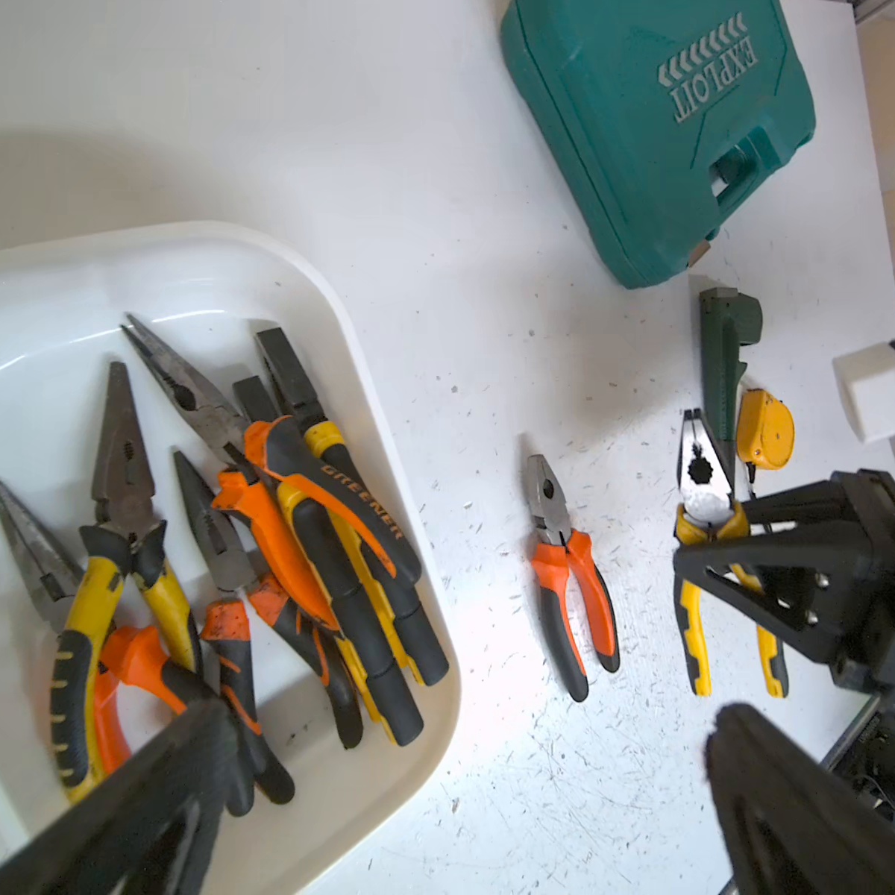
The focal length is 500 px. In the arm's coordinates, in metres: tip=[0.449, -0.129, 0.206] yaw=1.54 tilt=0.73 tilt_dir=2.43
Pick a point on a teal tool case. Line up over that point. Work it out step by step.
Teal tool case: pixel (666, 95)
Spot straight below the gripper: (304, 584)
Error right in the picture ≈ 0.217 m
Error up in the picture ≈ 0.282 m
Picture right, in the arm's axes = (cos(yaw), sin(yaw)) = (cos(1.54), sin(1.54)) = (0.031, 1.000)
Picture up, in the arm's axes = (-sin(yaw), cos(yaw)) = (-1.000, 0.031)
Move = error right * picture right + error up * picture up = 0.217 * (0.031, 1.000) + 0.282 * (-1.000, 0.031) = (-0.275, 0.226) m
Goal = tip + move = (0.449, -0.129) + (-0.275, 0.226) = (0.174, 0.097) m
Length of the move = sqrt((-0.275)^2 + 0.226^2) = 0.356 m
Lined up to begin with (within 0.02 m)? 0.356 >= 0.02, so no
